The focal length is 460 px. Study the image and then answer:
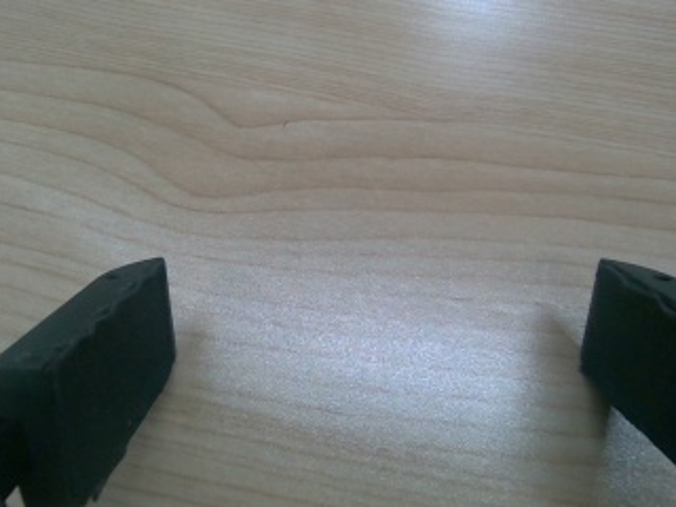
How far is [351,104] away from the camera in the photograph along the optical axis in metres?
0.134

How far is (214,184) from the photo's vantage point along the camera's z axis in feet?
0.398

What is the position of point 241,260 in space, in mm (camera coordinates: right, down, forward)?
(-23, 2, 111)

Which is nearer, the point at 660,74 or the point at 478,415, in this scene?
the point at 478,415

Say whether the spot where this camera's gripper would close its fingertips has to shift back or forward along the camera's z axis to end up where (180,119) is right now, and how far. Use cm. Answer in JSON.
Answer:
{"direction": "forward", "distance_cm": 1.9}

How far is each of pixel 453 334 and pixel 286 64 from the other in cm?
9.5

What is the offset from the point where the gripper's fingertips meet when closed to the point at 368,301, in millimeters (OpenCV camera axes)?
(-2, 5, -6)

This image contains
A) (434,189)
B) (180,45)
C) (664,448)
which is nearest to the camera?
(664,448)

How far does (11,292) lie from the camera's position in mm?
107

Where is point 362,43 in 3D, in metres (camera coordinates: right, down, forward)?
(0.008, -0.067, 0.145)

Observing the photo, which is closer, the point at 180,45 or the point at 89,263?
the point at 89,263

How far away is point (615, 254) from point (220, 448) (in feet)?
0.335

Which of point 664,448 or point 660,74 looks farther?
point 660,74

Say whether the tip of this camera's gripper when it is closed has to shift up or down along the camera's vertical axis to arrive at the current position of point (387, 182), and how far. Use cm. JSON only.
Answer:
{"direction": "up", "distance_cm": 2.5}

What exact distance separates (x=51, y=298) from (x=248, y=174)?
5.6 cm

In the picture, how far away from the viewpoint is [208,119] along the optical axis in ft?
0.431

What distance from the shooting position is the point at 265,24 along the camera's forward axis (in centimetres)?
15.0

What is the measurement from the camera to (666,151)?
0.415 feet

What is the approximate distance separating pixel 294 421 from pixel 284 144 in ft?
0.239

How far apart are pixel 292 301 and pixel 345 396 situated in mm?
25

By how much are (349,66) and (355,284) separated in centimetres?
7.2

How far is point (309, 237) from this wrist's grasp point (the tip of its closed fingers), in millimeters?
19

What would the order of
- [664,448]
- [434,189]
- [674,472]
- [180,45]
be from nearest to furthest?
[664,448] < [674,472] < [434,189] < [180,45]

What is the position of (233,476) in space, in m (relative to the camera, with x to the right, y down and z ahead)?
(-0.021, 0.044, 0.090)

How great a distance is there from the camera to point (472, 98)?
135 millimetres

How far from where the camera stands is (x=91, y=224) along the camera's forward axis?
115 mm

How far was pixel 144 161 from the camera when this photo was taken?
12.4cm
